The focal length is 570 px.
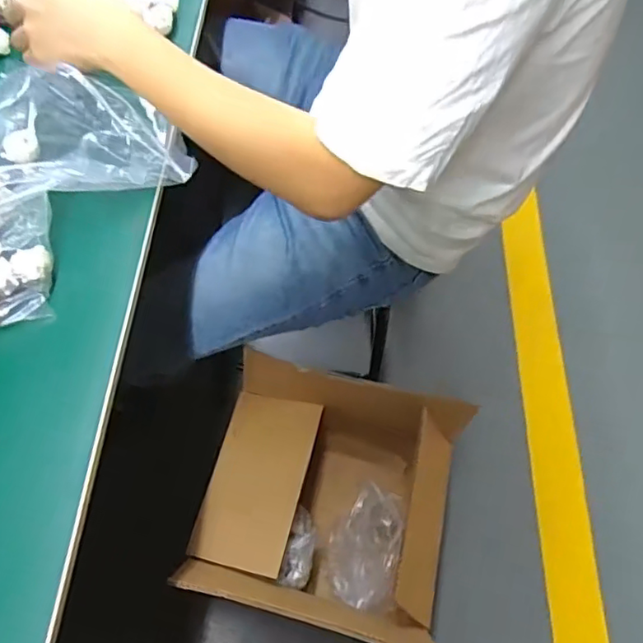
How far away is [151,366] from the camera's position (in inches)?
38.01

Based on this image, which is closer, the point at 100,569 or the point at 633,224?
the point at 100,569

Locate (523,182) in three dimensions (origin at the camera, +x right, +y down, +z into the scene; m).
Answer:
(0.221, -0.154, 0.708)

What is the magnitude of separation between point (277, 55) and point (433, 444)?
2.040 feet

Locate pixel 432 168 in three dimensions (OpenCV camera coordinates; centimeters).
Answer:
(9.1, -13.0, 52.9)

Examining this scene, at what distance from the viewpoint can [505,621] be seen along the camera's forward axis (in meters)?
1.04

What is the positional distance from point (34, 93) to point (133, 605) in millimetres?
803

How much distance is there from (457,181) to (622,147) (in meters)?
1.32

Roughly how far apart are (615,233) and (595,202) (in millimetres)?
105

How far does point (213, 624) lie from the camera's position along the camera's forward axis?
0.96 metres

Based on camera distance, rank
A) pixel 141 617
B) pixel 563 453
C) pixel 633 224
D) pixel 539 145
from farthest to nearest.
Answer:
pixel 633 224
pixel 563 453
pixel 141 617
pixel 539 145

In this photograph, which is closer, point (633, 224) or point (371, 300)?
point (371, 300)

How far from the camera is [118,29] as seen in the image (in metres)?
0.53

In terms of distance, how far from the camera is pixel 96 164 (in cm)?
54.4

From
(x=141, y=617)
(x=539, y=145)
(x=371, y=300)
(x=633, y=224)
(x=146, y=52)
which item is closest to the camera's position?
(x=146, y=52)

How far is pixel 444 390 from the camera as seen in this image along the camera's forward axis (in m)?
1.25

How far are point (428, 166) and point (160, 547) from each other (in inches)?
30.97

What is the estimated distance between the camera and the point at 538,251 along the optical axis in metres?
1.47

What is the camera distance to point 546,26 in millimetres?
512

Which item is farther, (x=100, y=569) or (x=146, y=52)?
(x=100, y=569)

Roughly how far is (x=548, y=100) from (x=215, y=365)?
0.69m

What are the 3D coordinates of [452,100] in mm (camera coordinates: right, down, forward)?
(98, -173, 489)

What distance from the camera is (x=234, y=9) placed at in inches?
62.08
